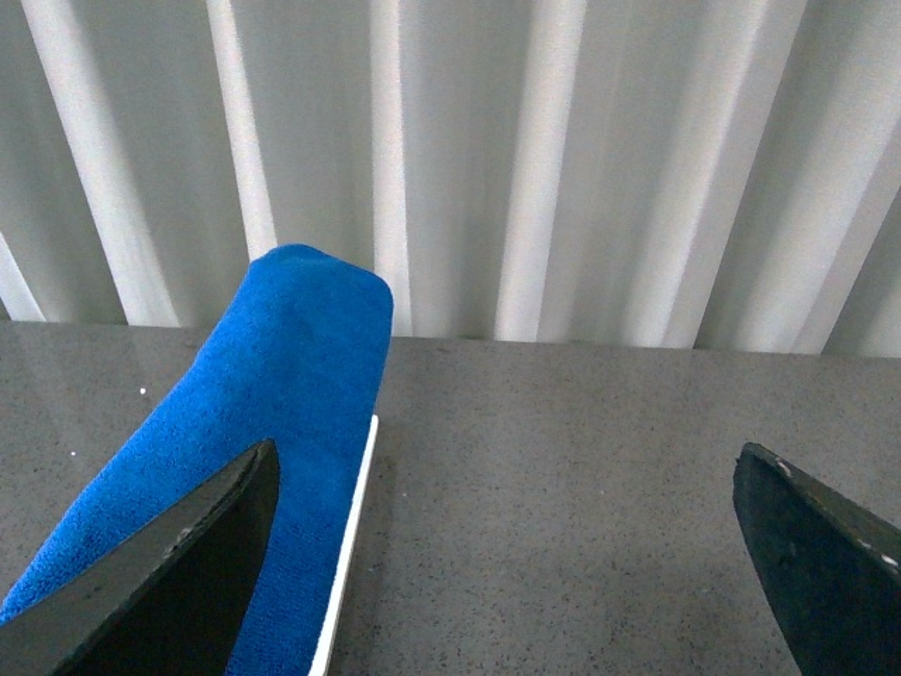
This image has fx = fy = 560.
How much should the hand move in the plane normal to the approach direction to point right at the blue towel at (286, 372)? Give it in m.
0.107 meters to the left, 0.112 meters down

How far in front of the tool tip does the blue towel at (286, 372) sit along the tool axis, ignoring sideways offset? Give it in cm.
20.6 centimeters

